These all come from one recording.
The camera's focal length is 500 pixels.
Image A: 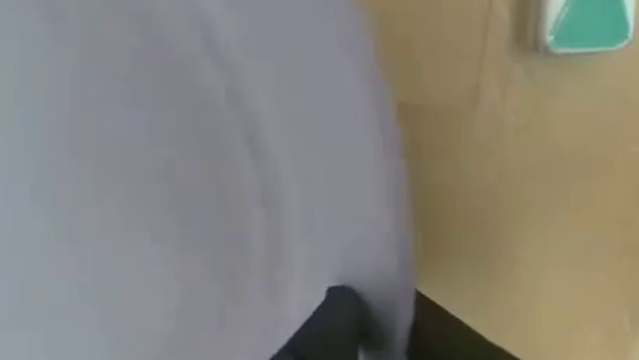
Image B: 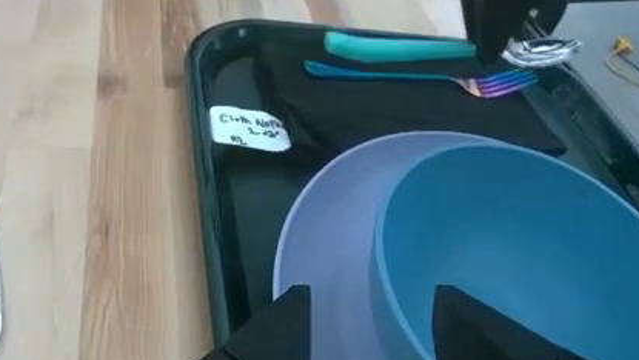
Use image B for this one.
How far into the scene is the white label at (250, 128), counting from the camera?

32.0 cm.

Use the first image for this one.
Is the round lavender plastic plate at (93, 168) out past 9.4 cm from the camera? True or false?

True.

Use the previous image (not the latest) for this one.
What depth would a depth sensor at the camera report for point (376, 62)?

10.1 cm.

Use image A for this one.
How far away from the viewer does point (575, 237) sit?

10.4 cm.

